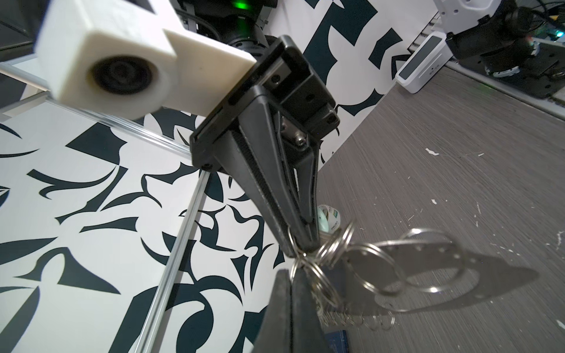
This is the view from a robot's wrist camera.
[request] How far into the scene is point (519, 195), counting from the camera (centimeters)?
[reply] ~31.1 centimetres
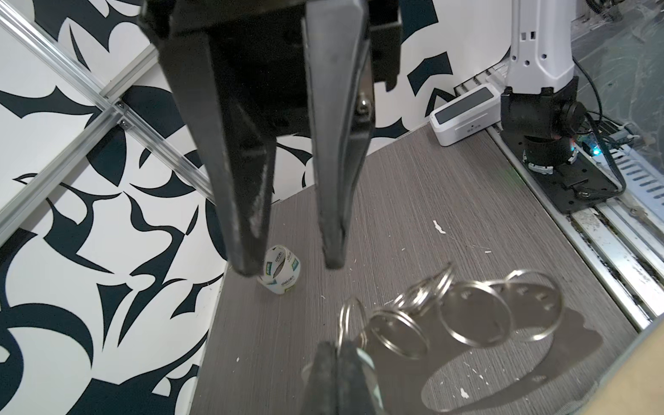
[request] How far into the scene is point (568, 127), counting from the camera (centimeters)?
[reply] ~37.8 centimetres
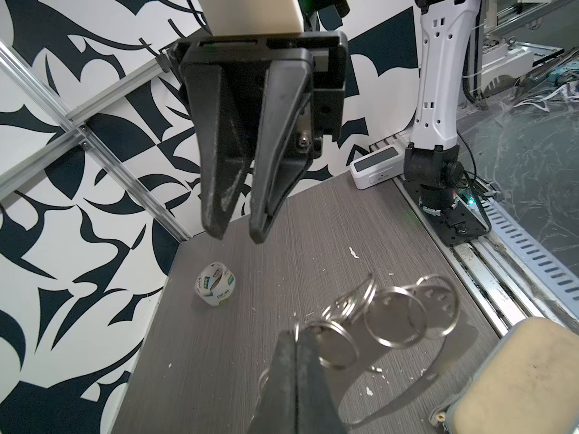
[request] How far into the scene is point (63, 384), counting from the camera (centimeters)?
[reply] ~49.2 centimetres
